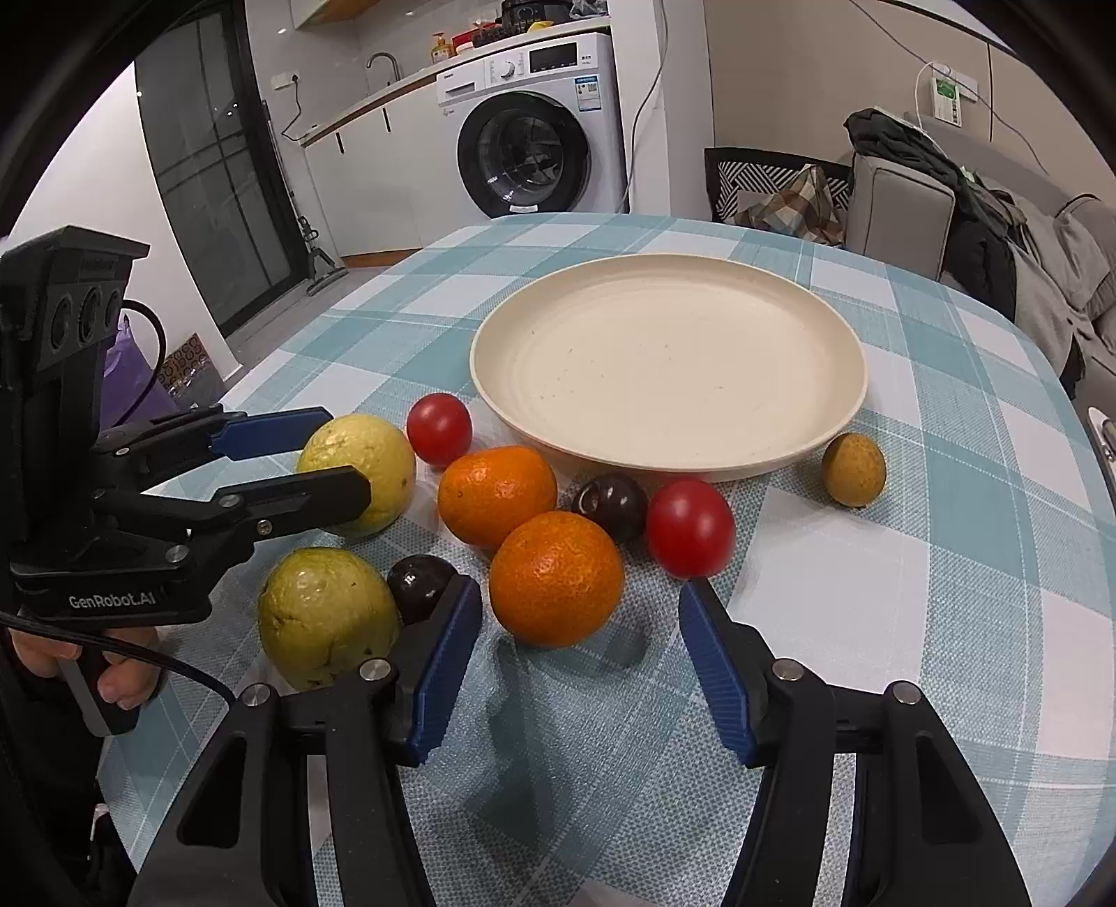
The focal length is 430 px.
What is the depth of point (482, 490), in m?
0.131
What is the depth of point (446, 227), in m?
1.441
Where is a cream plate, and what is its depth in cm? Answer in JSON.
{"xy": [656, 363], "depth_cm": 21.2}
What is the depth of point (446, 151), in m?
1.149
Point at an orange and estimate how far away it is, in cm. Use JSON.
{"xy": [556, 578], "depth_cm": 10.6}
